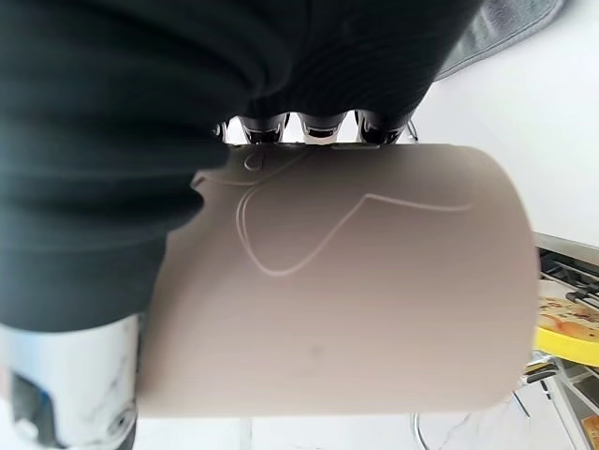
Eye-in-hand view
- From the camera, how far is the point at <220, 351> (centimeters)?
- roughly 7.9 centimeters
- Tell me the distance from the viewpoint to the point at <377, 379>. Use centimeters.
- roughly 8.0 centimeters
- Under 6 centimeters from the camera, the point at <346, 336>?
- no
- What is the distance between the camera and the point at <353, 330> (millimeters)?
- roughly 77 millimeters
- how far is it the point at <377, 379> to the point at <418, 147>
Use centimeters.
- roughly 7.2 centimeters
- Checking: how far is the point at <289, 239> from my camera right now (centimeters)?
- roughly 8.2 centimeters
